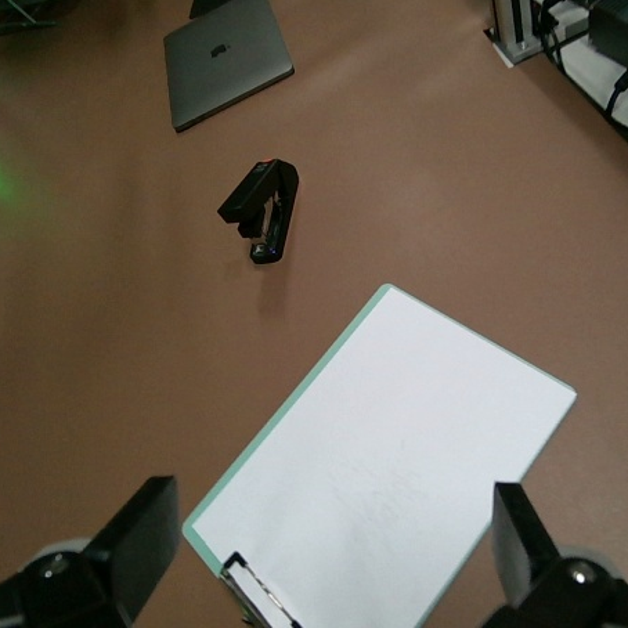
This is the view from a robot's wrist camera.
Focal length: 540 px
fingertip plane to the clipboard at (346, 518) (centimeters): 26.9
